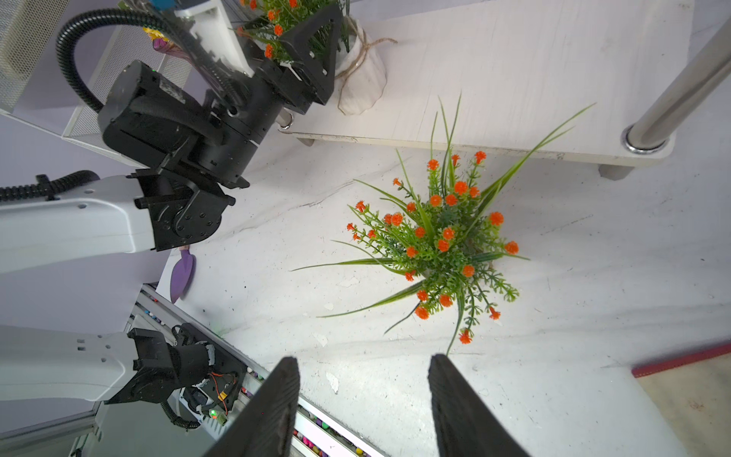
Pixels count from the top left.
Input: Along the approach direction, how far must the gripper still advance to reach the white pot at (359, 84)? (Unit: metres) Roughly is fine. Number only.
Output: 0.34
